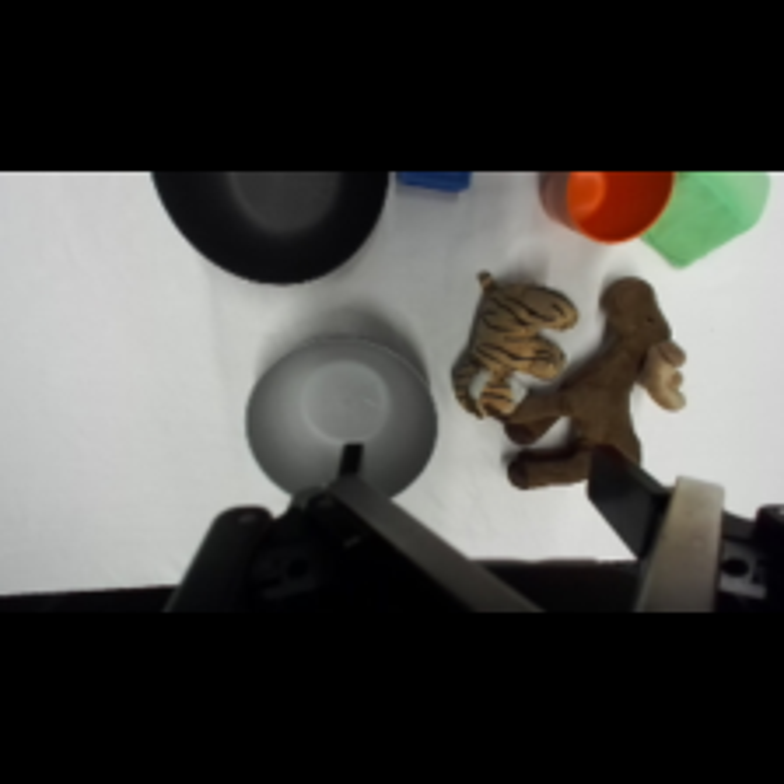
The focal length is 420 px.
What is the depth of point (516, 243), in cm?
39.5
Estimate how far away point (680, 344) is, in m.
0.43
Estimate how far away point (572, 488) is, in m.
0.49
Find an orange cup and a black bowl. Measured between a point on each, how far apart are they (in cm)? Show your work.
Orange cup: at (610, 208), depth ≈ 36.3 cm
Black bowl: at (264, 225), depth ≈ 38.1 cm
Offset in the image plane ≈ 30.3 cm
Depth offset = 38.1 - 36.3 = 1.8 cm
Total distance = √(offset in the image plane² + depth offset²) = √(30.3² + 1.8²) = 30.4 cm
